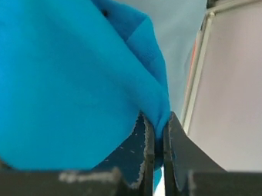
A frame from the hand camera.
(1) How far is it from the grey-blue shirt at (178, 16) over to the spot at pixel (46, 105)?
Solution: 0.206 m
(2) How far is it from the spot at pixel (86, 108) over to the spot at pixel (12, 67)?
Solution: 0.079 m
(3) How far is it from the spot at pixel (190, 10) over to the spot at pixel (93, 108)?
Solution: 0.223 m
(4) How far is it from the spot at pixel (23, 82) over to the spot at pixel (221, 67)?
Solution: 0.287 m
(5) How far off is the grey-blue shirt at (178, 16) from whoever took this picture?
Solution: 0.368 m
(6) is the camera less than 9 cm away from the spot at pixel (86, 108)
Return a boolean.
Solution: False
